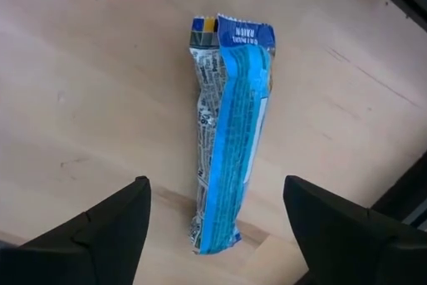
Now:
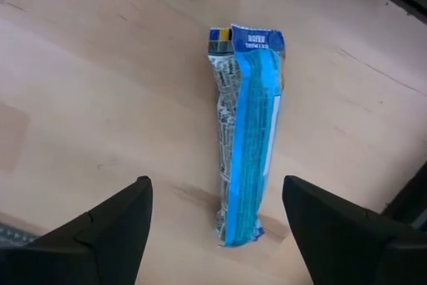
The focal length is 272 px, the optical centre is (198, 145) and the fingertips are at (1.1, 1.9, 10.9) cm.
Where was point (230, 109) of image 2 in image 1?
[212, 109]
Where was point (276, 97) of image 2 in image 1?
[262, 99]
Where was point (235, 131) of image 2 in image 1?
[216, 135]
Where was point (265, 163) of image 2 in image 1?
[246, 170]
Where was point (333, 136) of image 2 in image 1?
[318, 142]
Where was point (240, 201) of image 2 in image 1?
[217, 210]
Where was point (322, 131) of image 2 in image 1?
[308, 137]
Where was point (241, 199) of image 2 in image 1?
[218, 208]
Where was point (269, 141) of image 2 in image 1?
[252, 147]
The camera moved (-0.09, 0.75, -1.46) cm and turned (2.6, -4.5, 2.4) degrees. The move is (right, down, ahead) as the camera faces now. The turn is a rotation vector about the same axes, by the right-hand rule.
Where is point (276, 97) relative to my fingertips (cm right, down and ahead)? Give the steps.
In image 1: (262, 99)
Lens distortion: small
Without the rotation = (262, 99) rotated by (-2.6, 4.5, -2.4) degrees = (283, 108)
Disparity in y = 108 − 97 = 11 px
Pixels from centre = 108 − 145 = -37 px
Depth = (focal length × move down − pixels from centre × move ahead) / disparity = (272 × 0.75 − (-37) × (-1.46)) / 11 = (204 − 54.02) / 11 = 149.98 / 11 = 13.6 cm
Right of the camera = (x − centre x) × depth / focal length = (276 − 198) × 13.6 / 272 = 3.9 cm
Down from the camera = (y − centre y) × depth / focal length = (97 − 145) × 13.6 / 272 = -2.4 cm
From the fingertips = (right, down, depth) − fingertips = (3.9, -2.4, 13.6) − (1.1, 1.9, 10.9) = (2.8, -4.3, 2.7) cm
Would closing now pinch that exact spot? no
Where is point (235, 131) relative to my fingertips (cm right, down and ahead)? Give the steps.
In image 1: (216, 135)
Lens distortion: small
Without the rotation = (216, 135) rotated by (-2.6, 4.5, -2.4) degrees = (237, 146)
Disparity in y = 146 − 131 = 15 px
Pixels from centre = 146 − 145 = 1 px
Depth = (focal length × move down − pixels from centre × move ahead) / disparity = (272 × 0.75 − 1 × (-1.46)) / 15 = (204 − (-1.46)) / 15 = 205.46 / 15 = 13.7 cm
Right of the camera = (x − centre x) × depth / focal length = (235 − 198) × 13.7 / 272 = 1.9 cm
Down from the camera = (y − centre y) × depth / focal length = (131 − 145) × 13.7 / 272 = -0.7 cm
From the fingertips = (right, down, depth) − fingertips = (1.9, -0.7, 13.7) − (1.1, 1.9, 10.9) = (0.8, -2.6, 2.8) cm
Would closing now pinch that exact spot? no
